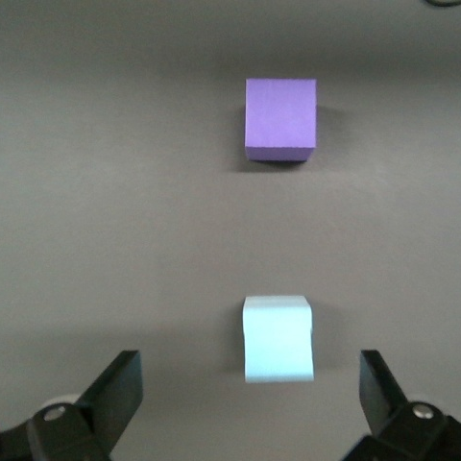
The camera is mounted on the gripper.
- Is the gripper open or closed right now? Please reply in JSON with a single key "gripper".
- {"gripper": "open"}
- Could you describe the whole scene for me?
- Two blocks, one purple and one pale blue, sit on a plain grey surface, with the purple one farther up the picture. Two black gripper fingers reach in from the bottom corners, and a bit of something dark shows at the top right corner.
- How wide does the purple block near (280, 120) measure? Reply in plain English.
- Around 62 millimeters, I'd say.
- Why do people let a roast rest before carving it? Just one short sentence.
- Resting helps the meat hold on to its juices when it's cut.
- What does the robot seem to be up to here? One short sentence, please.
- It seems to be getting ready to pick up or move a block.
